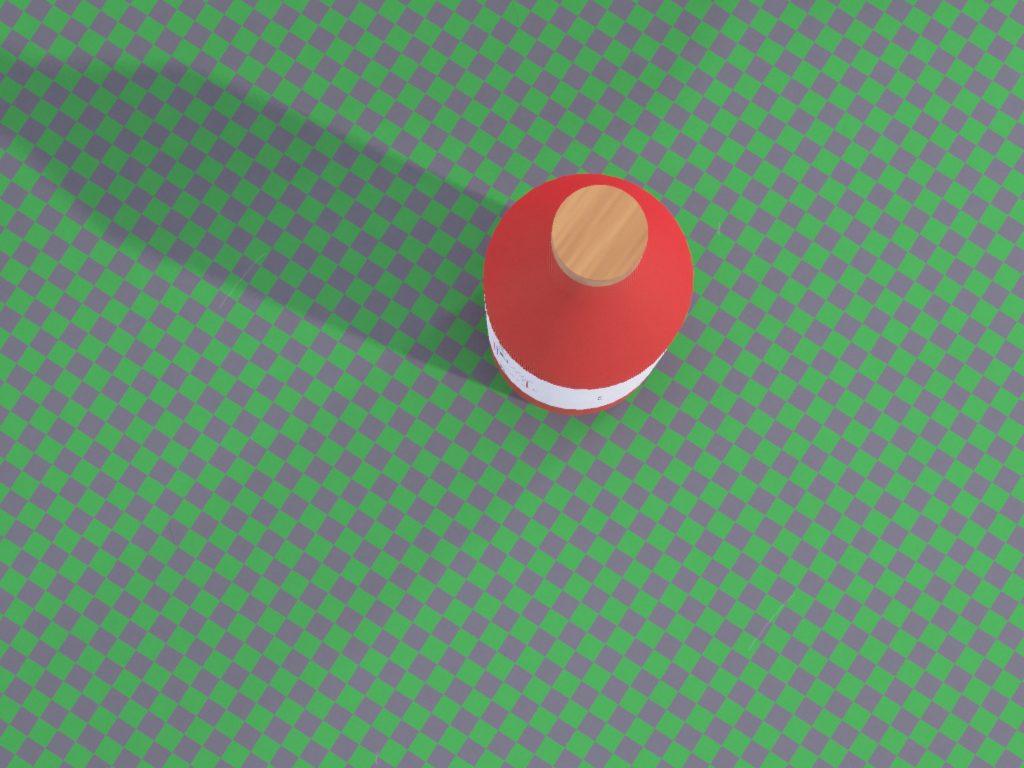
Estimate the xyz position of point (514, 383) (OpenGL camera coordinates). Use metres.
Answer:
(0.001, 0.000, -0.984)

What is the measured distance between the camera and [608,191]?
729 mm

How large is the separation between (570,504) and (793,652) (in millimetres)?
116

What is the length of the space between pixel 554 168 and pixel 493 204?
0.103 feet

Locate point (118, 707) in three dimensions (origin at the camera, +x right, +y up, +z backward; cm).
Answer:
(-17.1, -14.1, -101.6)

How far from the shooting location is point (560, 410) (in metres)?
1.004

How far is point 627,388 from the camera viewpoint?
0.934m

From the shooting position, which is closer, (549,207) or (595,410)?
(549,207)

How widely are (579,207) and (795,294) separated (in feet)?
1.045

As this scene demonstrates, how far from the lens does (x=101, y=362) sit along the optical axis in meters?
1.027

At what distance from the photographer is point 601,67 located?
103.7cm

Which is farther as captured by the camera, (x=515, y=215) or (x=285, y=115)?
(x=285, y=115)

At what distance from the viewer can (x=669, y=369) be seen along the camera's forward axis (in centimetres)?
102.7

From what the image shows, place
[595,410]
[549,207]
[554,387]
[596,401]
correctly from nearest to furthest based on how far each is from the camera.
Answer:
[549,207]
[554,387]
[596,401]
[595,410]

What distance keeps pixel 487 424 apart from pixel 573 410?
1.88 inches

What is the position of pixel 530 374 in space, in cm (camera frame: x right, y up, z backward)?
(0.7, 0.4, -88.0)

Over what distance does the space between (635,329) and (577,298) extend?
41 millimetres

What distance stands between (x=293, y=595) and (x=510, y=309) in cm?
24.6

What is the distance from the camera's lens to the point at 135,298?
103.0 centimetres

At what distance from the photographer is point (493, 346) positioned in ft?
3.115

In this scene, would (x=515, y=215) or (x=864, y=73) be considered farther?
(x=864, y=73)

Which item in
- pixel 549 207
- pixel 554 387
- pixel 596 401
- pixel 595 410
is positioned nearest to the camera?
pixel 549 207

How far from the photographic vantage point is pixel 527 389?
3.151 ft
